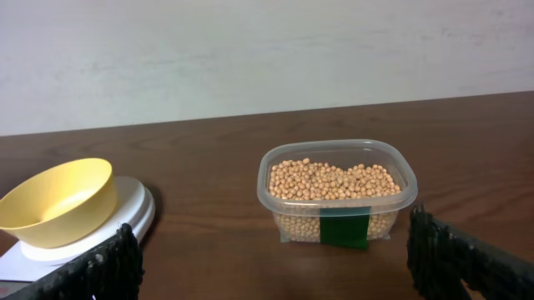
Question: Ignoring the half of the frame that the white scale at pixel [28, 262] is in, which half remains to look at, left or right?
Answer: right

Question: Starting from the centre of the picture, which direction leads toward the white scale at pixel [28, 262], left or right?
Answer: left

